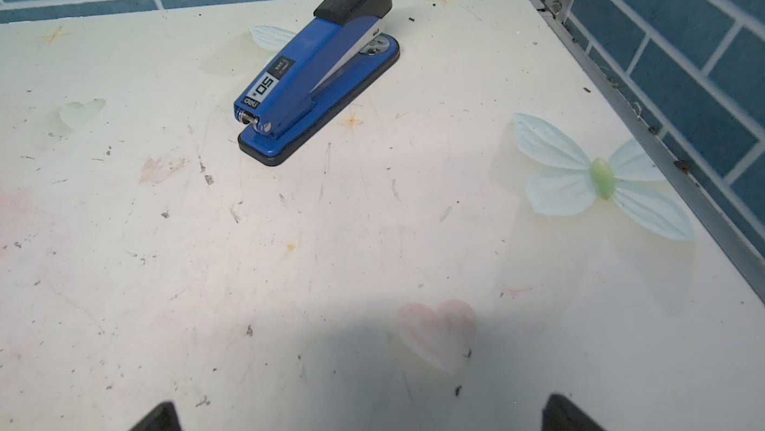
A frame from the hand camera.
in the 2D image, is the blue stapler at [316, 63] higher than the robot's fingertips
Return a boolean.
true

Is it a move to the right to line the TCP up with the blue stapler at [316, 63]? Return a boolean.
false

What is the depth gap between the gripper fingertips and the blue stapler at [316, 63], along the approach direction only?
188 millimeters

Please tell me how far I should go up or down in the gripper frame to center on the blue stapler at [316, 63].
57 millimeters up

